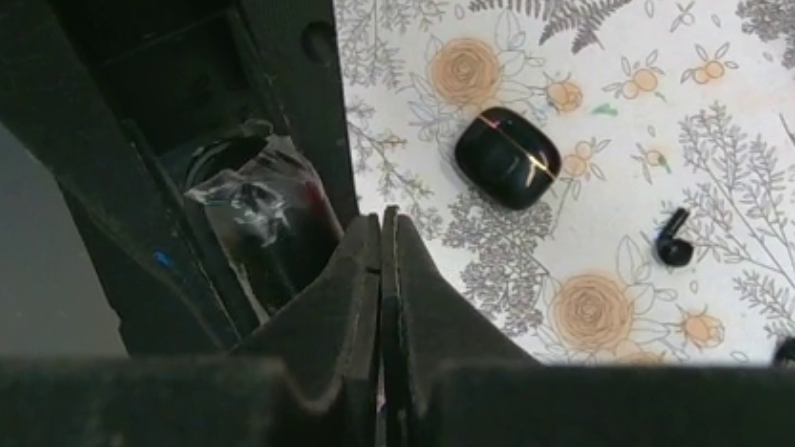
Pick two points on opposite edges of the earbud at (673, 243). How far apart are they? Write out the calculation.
Actual span ~ 2.8 cm
Endpoints: (673, 212), (673, 266)
Apparent span = 266 - 212 = 54 px
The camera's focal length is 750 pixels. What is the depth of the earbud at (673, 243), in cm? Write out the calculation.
Distance from the camera = focal length * actual span / apparent span = 750 * 2.8 / 54 = 38.9 cm
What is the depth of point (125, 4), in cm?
15.5
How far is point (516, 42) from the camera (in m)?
0.425
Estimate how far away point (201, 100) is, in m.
0.184
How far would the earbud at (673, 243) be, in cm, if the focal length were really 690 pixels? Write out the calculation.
Distance from the camera = focal length * actual span / apparent span = 690 * 2.8 / 54 = 35.8 cm
